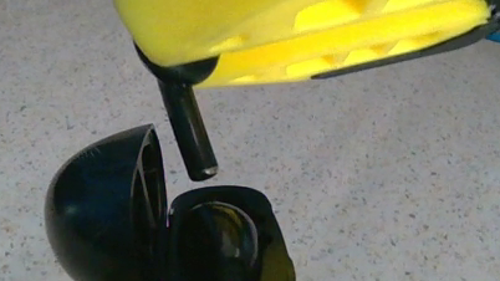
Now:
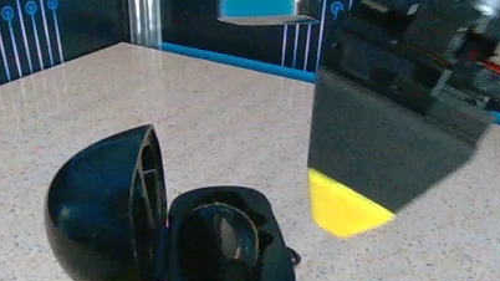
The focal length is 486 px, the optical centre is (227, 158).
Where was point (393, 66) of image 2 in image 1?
moved
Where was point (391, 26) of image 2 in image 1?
moved
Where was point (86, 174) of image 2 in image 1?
on the gripper
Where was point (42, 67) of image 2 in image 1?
out of view
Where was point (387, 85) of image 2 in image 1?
moved
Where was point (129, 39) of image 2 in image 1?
out of view
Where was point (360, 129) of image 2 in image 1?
moved
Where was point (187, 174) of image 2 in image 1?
hidden
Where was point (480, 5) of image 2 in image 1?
out of view
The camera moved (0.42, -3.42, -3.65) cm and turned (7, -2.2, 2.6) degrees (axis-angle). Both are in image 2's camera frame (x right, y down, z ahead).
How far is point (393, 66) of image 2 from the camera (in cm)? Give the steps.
Same point in image 1: it moved, so can't triangulate
Estimated depth ≈ 17.0 cm
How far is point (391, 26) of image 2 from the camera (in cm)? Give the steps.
Same point in image 1: it moved, so can't triangulate
Estimated depth ≈ 16.6 cm
